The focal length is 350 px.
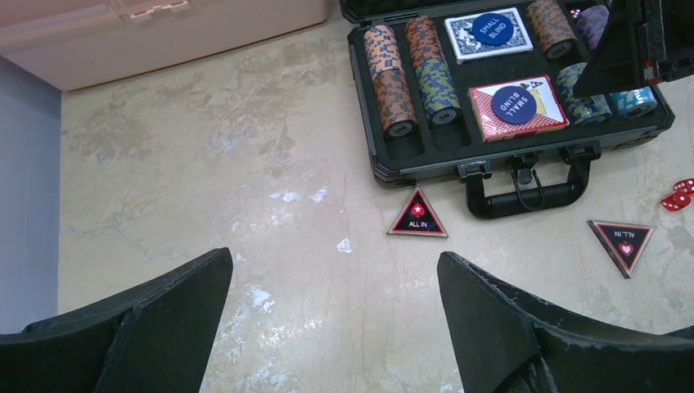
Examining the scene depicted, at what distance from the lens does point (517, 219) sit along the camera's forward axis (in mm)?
406

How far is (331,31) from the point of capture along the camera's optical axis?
1.683 feet

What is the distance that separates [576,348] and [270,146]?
0.432m

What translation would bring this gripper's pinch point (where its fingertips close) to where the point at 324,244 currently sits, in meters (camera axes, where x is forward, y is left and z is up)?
(0.262, 0.024, -0.029)

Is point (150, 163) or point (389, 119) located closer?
point (389, 119)

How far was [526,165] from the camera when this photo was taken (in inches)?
15.23

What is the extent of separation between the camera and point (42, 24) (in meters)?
0.393

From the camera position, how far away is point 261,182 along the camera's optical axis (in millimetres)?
441

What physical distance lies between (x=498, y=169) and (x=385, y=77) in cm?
16.6

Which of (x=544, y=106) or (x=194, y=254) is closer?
(x=544, y=106)

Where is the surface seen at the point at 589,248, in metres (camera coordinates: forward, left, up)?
(0.391, -0.266, -0.056)

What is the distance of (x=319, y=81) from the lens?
0.486 m

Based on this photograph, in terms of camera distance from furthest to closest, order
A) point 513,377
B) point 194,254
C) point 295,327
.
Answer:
point 194,254
point 295,327
point 513,377

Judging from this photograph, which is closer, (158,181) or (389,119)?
(389,119)

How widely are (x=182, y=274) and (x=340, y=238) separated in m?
0.307

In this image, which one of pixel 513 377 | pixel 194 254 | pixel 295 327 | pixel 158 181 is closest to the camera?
pixel 513 377

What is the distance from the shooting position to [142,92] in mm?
497

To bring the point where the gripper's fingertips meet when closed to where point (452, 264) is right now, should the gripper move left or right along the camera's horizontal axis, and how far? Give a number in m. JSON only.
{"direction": "right", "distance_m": 0.043}

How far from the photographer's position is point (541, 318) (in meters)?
0.077

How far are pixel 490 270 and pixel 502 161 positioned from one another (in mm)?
121

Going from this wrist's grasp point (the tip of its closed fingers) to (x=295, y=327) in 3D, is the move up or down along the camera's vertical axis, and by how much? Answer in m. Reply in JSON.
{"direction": "down", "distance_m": 0.116}

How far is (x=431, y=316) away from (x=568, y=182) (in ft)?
0.708

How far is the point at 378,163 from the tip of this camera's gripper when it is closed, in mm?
246

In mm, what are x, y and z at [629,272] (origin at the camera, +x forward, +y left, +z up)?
(375, -299, -79)

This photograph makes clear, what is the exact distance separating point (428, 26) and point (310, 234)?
286mm

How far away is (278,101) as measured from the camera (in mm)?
479

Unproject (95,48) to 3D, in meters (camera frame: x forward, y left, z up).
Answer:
(0.437, 0.321, 0.187)
